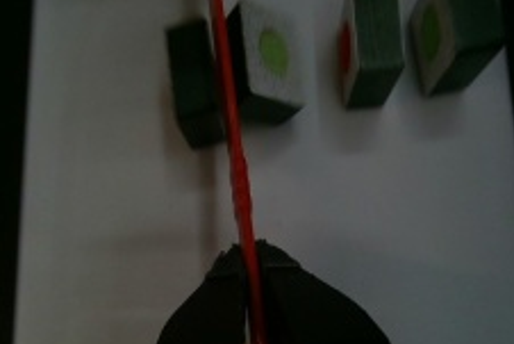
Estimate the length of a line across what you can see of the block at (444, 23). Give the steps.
Physical span ≈ 4.2 cm
Endpoints: (409, 31), (498, 13)
Span in the image = sqrt((498 - 409)^2 + (31 - 13)^2) = 91 px
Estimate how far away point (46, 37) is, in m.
0.21
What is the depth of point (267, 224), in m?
0.18
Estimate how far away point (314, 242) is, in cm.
17.7
